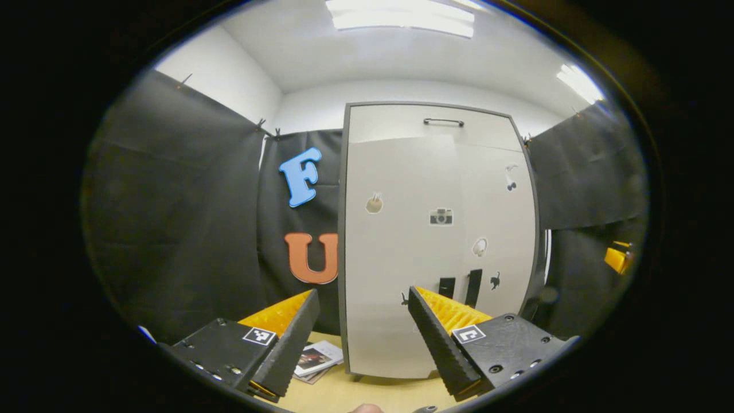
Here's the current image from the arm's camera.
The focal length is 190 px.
farther from camera: the spot at pixel (369, 266) or the spot at pixel (252, 238)?
Options: the spot at pixel (252, 238) | the spot at pixel (369, 266)
the spot at pixel (252, 238)
Which lies at a shorter distance from the camera: the pale grey cabinet @ (402, 241) or the spot at pixel (323, 203)?
Options: the pale grey cabinet @ (402, 241) | the spot at pixel (323, 203)
the pale grey cabinet @ (402, 241)
Depth check: which is nearer the camera, the spot at pixel (426, 111) or the spot at pixel (424, 229)?
Options: the spot at pixel (424, 229) | the spot at pixel (426, 111)
the spot at pixel (424, 229)
What's the range from the camera to the spot at pixel (390, 148)?
Options: 388 millimeters | 95 millimeters | 192 millimeters
388 millimeters
